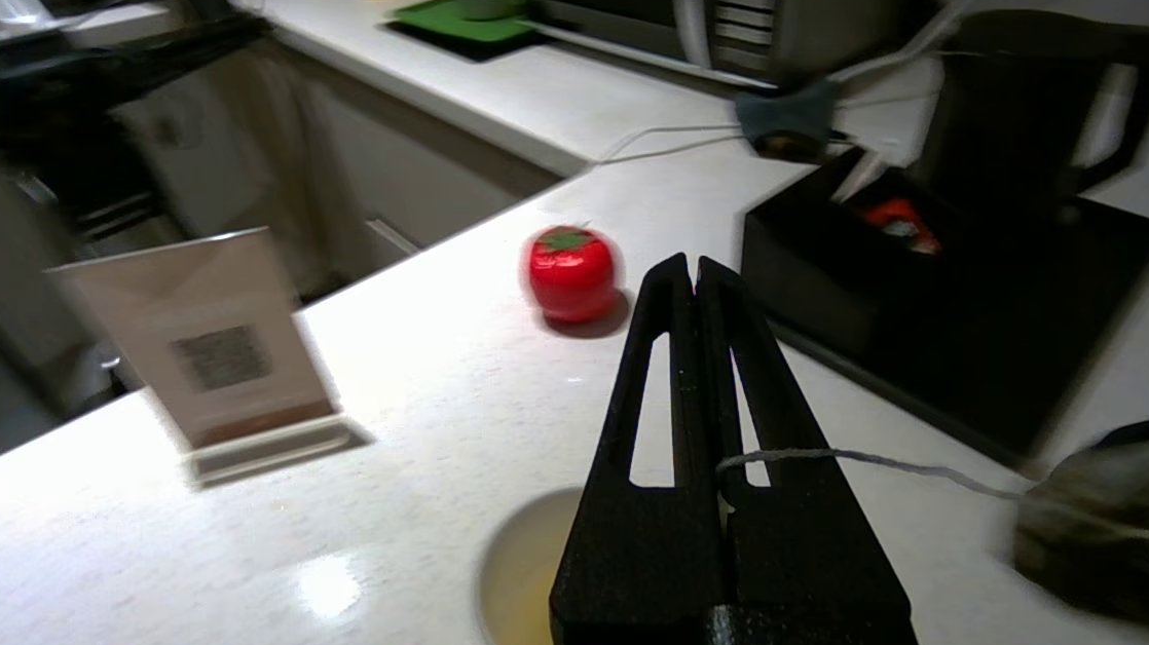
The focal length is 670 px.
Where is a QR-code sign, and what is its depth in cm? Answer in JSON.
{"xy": [225, 358], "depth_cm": 41.2}
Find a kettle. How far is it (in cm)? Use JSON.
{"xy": [1029, 58], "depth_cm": 46.7}
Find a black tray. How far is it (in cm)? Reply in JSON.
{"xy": [965, 333], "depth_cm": 50.4}
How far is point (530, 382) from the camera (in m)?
0.495
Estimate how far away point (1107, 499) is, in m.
0.344
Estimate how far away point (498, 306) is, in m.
0.564
